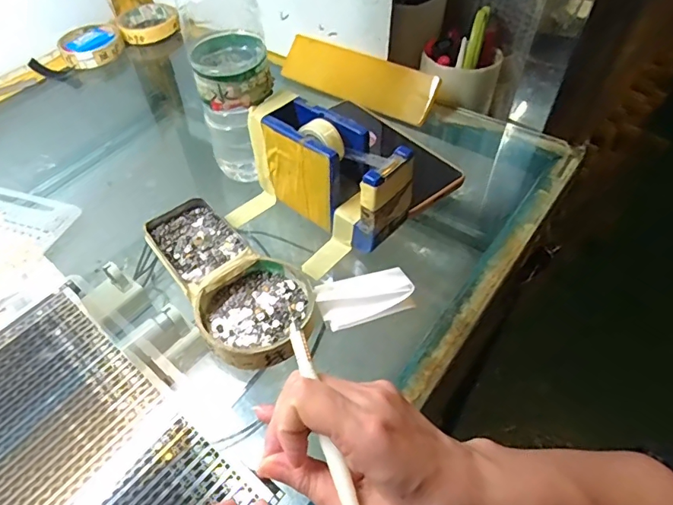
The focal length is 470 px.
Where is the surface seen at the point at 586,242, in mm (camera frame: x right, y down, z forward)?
(697, -29, 1379)

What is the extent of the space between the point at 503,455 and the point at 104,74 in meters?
0.66

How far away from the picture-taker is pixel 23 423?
0.28 m

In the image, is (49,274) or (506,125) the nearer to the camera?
(49,274)

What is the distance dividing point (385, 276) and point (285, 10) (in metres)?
0.38

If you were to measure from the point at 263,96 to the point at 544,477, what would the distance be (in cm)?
32.2

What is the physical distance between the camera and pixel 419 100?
48.4cm

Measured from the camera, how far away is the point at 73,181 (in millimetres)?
716

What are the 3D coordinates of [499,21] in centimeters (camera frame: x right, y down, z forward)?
(17.3, -24.8, 51.9)

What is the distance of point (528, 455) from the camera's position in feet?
0.91

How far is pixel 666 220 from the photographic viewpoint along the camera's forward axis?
1.32 metres

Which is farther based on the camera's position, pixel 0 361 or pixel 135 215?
pixel 135 215

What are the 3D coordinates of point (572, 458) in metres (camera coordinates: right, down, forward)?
(0.137, 0.120, 0.286)

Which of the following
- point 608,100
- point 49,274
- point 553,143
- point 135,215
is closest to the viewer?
point 49,274

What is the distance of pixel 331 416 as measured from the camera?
0.23 meters

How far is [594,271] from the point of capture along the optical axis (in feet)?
4.56

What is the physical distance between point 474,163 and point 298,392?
0.39 metres

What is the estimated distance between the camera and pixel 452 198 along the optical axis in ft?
2.01

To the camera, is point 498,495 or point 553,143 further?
point 553,143

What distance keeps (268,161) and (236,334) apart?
14.8cm

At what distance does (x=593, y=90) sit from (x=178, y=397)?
551 mm

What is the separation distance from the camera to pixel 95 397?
0.29m

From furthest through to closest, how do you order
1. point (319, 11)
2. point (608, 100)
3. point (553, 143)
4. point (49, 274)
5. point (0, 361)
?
point (608, 100) → point (319, 11) → point (553, 143) → point (49, 274) → point (0, 361)
